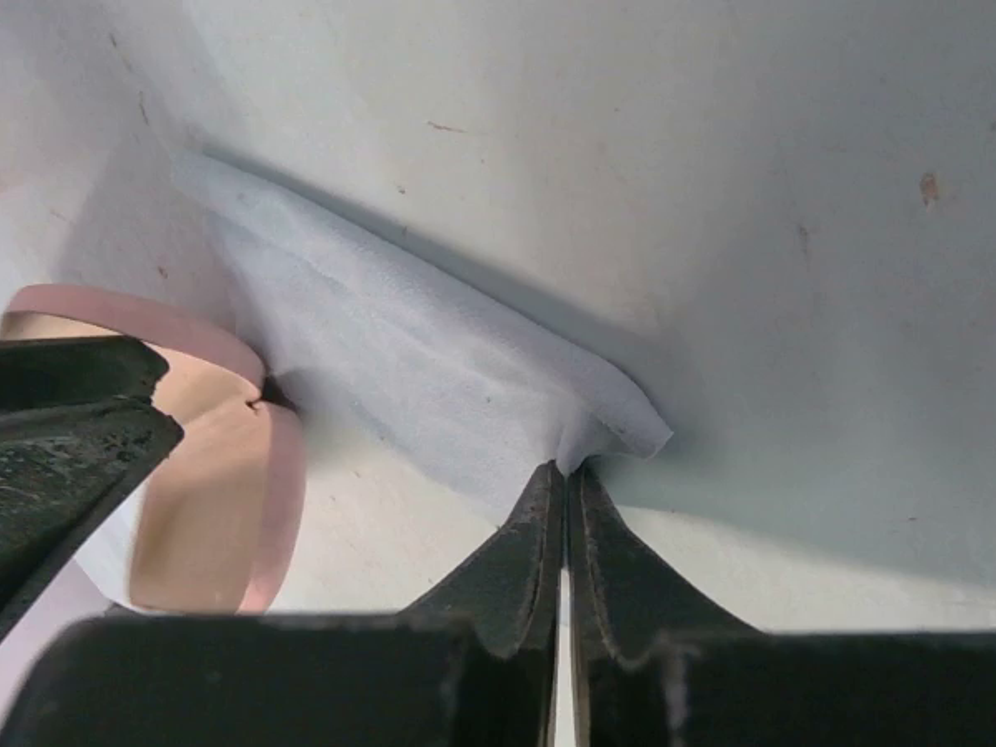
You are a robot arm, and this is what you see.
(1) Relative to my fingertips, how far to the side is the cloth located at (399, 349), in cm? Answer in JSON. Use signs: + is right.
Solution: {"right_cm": -3.8}
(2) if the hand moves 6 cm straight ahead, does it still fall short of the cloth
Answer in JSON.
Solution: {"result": false}
